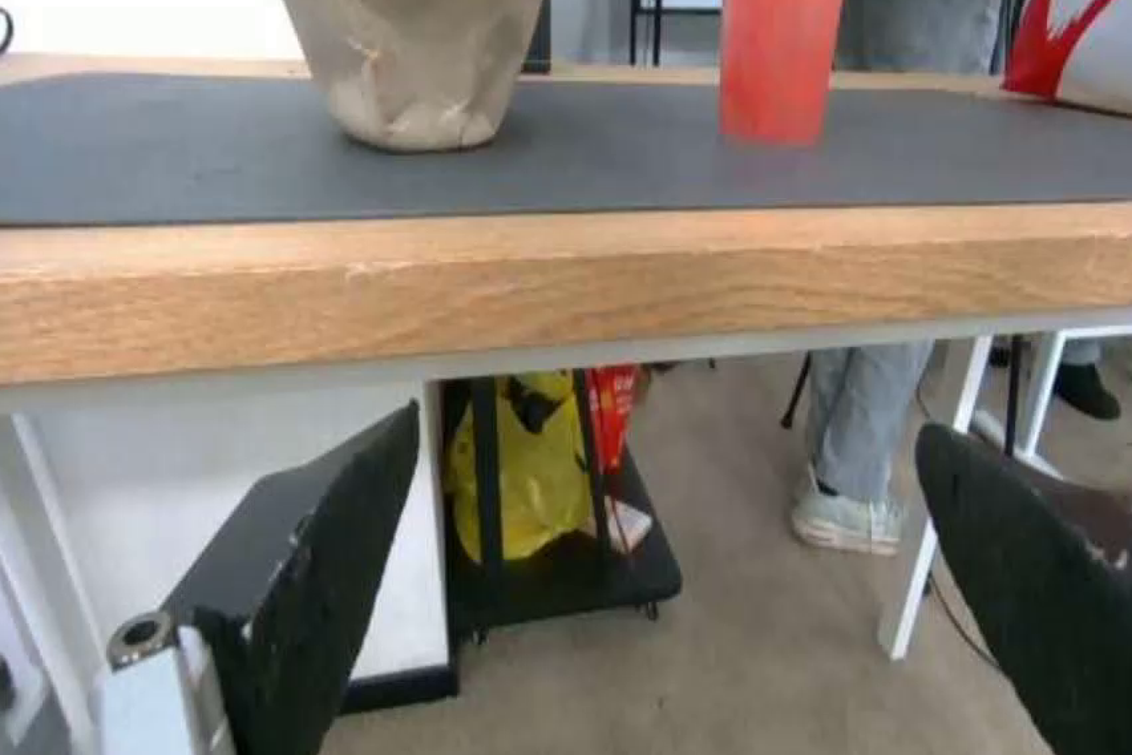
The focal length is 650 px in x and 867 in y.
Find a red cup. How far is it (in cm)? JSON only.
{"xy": [783, 8], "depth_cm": 30.9}
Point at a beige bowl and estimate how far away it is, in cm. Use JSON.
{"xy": [415, 48], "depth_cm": 25.0}
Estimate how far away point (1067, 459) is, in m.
1.74
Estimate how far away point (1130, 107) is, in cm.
48.9
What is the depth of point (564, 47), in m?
2.66
